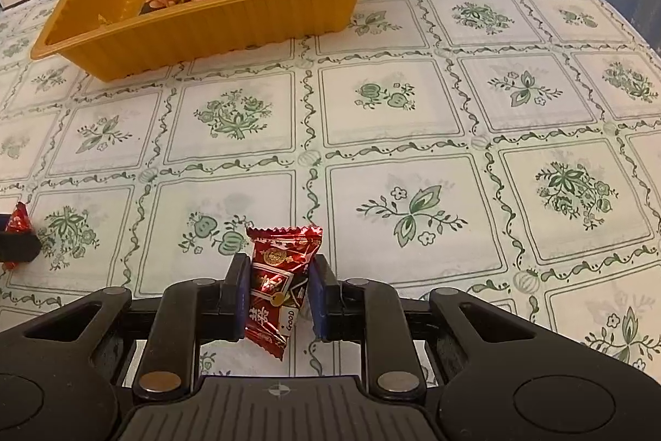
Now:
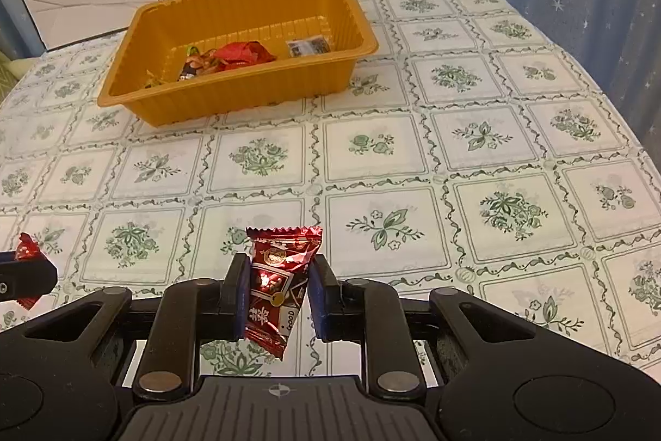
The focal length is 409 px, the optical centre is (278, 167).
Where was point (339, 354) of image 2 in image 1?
hidden
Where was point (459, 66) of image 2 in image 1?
[485, 4]
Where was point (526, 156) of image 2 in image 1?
[582, 116]
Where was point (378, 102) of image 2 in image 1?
[389, 43]
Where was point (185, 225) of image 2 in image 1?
[134, 209]
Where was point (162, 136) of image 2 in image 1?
[113, 93]
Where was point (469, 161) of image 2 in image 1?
[514, 121]
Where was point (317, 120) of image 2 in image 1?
[311, 65]
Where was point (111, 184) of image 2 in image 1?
[49, 156]
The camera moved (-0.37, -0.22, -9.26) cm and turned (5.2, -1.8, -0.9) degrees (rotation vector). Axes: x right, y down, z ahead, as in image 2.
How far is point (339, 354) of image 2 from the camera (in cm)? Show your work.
In image 1: hidden, so can't triangulate
Depth by eye ≈ 22.7 cm
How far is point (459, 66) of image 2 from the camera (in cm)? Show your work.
In image 1: (485, 4)
Lens distortion: too large to triangulate
Depth by eye ≈ 39.9 cm
